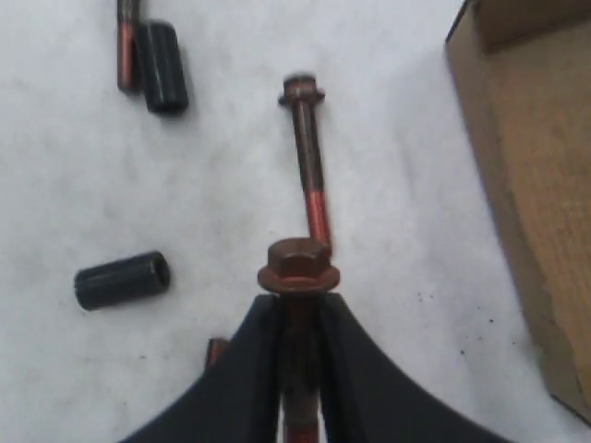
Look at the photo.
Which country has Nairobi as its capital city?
Nairobi is the capital city of Kenya.

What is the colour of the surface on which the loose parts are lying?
The surface is a pale greyish white.

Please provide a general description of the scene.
Several reddish-brown bolts and short black cylinders are scattered across a pale surface. Dark gripper fingers at the bottom of the view are positioned around one of the bolts, and part of a brown box-like object is visible on the right.

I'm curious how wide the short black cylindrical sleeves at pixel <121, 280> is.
~0.7 inches

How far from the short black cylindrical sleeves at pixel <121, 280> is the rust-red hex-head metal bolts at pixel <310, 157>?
~3.7 inches

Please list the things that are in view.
The view contains reddish-brown bolts, short black cylinders, dark gripper fingers, a brown box-like object and a pale surface.

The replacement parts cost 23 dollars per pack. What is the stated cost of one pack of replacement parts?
23 dollars per pack.

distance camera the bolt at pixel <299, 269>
~4.0 inches

